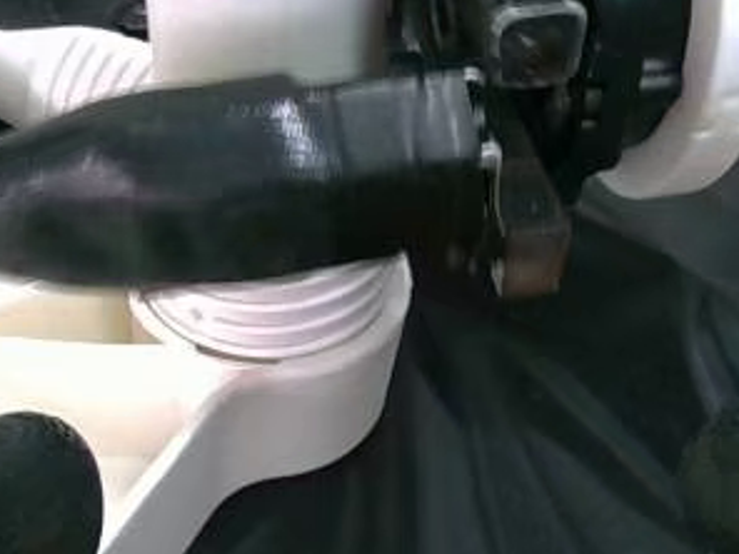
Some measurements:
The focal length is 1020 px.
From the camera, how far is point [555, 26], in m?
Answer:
Close to 0.124 m.
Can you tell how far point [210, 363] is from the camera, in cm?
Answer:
Somewhere near 18.1 cm.
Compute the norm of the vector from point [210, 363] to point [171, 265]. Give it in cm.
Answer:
Estimated: 6.7 cm.
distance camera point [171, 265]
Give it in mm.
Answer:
116 mm, roughly.
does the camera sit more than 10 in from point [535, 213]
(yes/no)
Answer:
no
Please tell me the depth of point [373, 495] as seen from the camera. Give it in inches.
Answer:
It's roughly 9.0 in from the lens.
